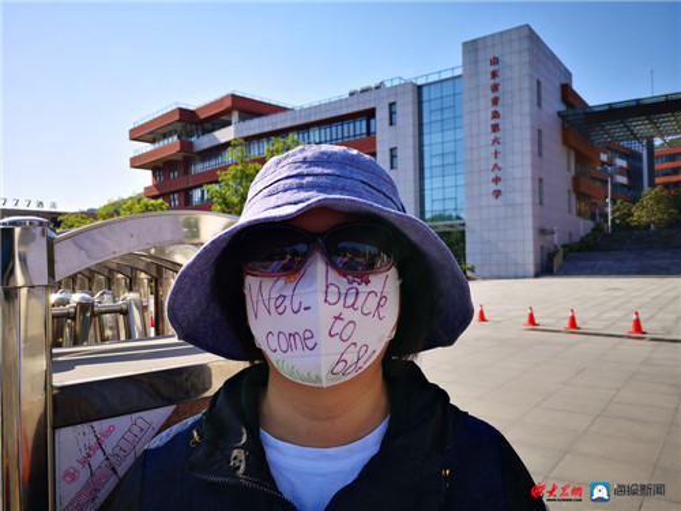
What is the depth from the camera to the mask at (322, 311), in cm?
48.0
